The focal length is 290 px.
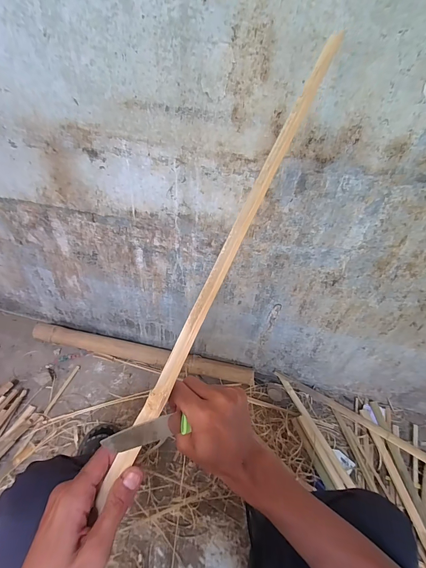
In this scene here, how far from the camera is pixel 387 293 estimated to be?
0.75 m

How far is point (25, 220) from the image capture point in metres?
0.85

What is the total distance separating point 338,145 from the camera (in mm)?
542

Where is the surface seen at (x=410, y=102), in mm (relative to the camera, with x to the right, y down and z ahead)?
(324, -298, 476)

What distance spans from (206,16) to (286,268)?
1.737 ft

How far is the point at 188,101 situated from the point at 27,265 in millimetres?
807

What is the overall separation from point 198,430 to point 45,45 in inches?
27.45

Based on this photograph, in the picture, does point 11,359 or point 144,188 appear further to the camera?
point 11,359

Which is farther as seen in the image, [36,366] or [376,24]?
[36,366]

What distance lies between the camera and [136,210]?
0.74 m

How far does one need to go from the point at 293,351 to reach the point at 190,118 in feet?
2.55

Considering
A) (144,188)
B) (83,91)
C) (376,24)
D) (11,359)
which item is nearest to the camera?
(376,24)

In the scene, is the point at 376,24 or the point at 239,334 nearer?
the point at 376,24

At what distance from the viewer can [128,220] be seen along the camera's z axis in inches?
30.35

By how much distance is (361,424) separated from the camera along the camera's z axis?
102.2 centimetres

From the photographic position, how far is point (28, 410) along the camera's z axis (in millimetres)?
977

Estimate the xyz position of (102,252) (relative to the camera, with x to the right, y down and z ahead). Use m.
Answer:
(-0.333, -0.095, 0.875)

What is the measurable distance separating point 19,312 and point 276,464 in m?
1.29

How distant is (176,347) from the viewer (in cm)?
30.4

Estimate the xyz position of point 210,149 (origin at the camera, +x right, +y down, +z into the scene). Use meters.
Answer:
(-0.006, -0.277, 0.599)

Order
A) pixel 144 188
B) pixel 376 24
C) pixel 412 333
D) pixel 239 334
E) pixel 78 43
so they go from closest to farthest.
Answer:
pixel 376 24
pixel 78 43
pixel 144 188
pixel 412 333
pixel 239 334

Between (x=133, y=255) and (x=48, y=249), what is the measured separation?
0.992ft

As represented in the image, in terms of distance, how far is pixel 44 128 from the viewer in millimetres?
650
